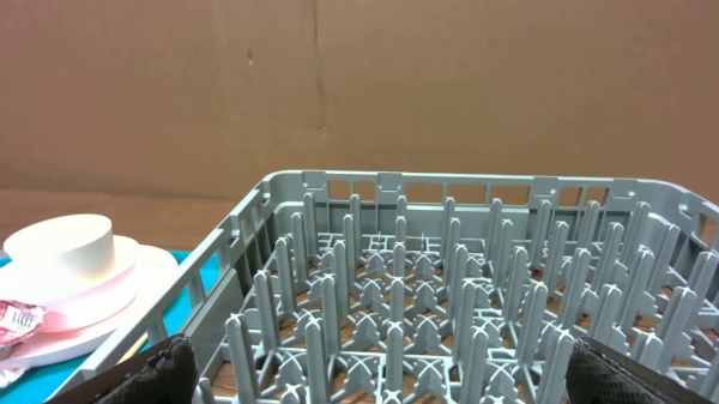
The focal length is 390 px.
[request] State the distance between the gripper fingertips and the cup seen at x=66, y=241.
[A] 36.8 cm
[B] 74.4 cm
[reply] [A]
